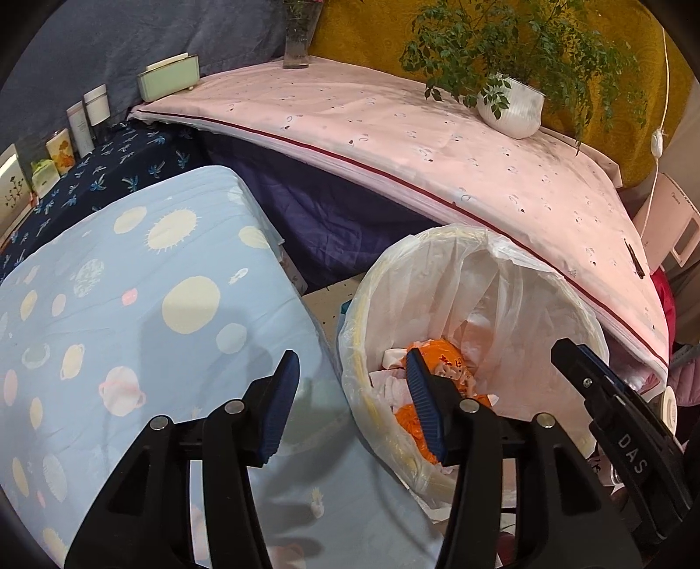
does the surface at <355, 258> sit closer to the lens than the surface at <445, 339> does
=> No.
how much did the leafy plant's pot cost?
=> i can't tell the price of the pot from a photo.
is the surface at <438, 316> behind the surface at <271, 248> depth-wise
=> Yes.
Estimate, in the real 3D scene, the distance from the potted plant near <512, 105> to the surface at <561, 288>. (Unit: cm)
=> About 43.6 cm.
When you look at this picture and think about how far things are from the camera, which would you say is nearer, the potted plant near <512, 105> or the surface at <561, 288>?
=> The surface at <561, 288>.
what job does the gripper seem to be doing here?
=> it seems to be putting trash into a lined bin or taking it out.
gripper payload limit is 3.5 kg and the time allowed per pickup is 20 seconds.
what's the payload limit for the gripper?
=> 3.5 kg
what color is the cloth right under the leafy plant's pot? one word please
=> pink
